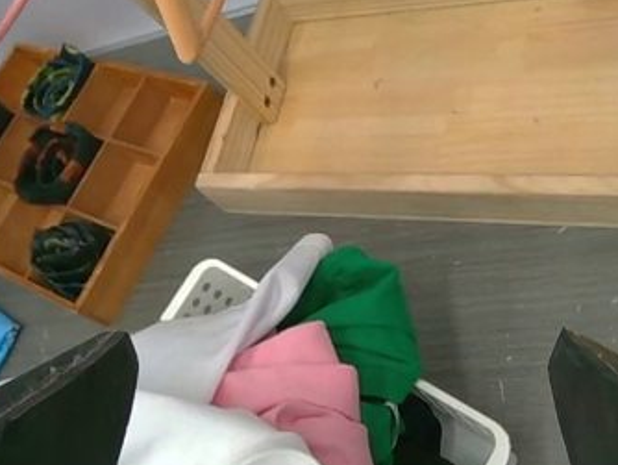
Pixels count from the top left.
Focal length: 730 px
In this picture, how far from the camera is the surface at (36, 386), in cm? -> approx. 11.3 cm
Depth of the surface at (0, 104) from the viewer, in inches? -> approx. 34.1 in
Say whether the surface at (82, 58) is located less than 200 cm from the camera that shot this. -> yes
